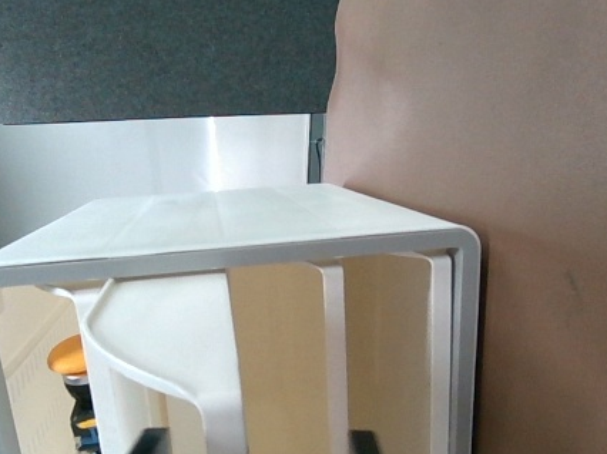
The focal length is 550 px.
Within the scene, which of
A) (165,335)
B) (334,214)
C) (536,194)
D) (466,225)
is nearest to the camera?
(165,335)

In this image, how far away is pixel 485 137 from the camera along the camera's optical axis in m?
0.326

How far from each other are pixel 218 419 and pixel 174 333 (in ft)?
0.175

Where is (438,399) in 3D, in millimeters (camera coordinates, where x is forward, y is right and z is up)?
(344, 85, -109)

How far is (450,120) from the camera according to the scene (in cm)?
37.1

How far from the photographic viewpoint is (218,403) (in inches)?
7.95

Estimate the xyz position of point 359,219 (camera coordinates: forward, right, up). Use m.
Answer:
(0.368, 0.037, 0.004)

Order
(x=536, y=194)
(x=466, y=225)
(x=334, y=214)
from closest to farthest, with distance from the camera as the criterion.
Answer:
(x=536, y=194) < (x=466, y=225) < (x=334, y=214)

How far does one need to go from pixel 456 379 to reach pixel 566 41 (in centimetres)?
19.5

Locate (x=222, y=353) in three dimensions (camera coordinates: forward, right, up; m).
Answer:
(0.228, -0.034, -0.053)

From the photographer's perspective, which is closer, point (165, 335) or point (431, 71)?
point (165, 335)

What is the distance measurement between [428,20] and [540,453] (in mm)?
292

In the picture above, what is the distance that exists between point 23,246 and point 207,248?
119 millimetres

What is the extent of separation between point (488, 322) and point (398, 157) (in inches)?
7.53

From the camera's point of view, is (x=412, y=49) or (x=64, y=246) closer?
(x=64, y=246)

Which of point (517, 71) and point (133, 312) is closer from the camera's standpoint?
point (133, 312)

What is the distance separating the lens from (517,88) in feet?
0.956

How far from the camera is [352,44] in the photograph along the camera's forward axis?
604mm

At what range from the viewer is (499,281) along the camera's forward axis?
0.313 m

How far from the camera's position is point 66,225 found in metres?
0.413

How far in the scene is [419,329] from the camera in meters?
0.368

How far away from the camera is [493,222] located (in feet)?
1.046

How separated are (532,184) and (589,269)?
0.058 meters
